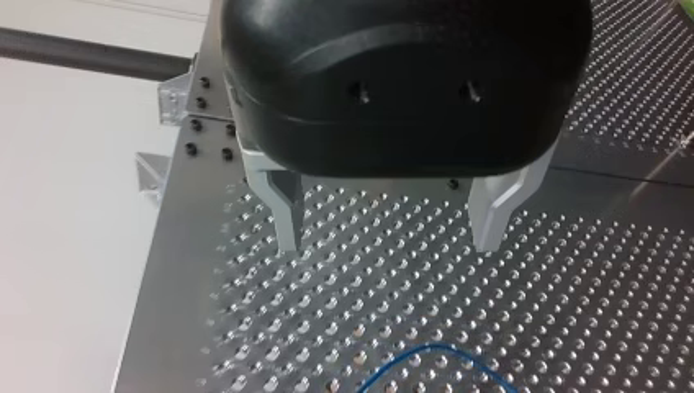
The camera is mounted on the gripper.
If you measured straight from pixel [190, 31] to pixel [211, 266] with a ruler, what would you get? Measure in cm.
33.4 centimeters
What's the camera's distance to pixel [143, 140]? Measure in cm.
48.7 centimeters
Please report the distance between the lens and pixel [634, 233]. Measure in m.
0.494 meters
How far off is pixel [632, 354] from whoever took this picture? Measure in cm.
40.1 centimeters
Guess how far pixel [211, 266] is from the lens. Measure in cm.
36.4 centimeters
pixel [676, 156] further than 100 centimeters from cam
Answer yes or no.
No
